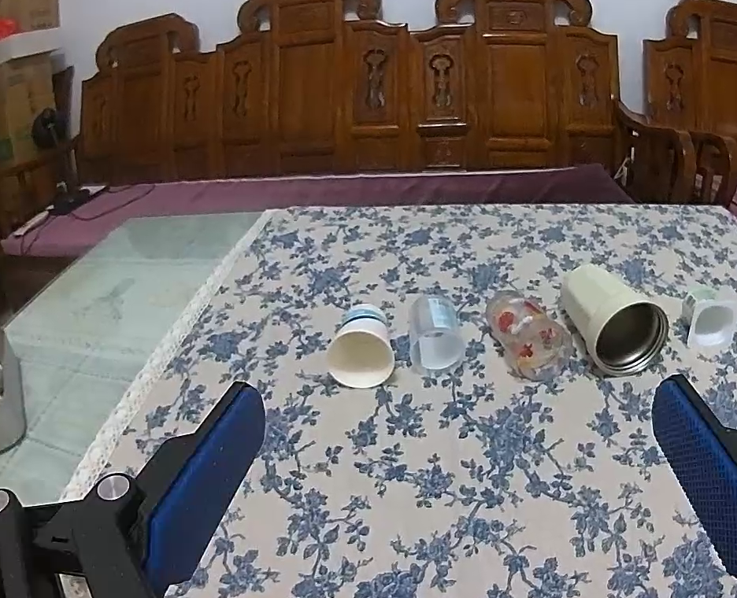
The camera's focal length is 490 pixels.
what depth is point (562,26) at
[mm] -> 1309 millimeters
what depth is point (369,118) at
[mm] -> 1529 millimeters
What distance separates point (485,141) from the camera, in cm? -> 147.4 centimeters
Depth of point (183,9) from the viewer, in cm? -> 152.7 centimeters
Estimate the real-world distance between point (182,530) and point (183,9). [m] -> 1.963 meters
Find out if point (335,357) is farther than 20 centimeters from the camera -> yes
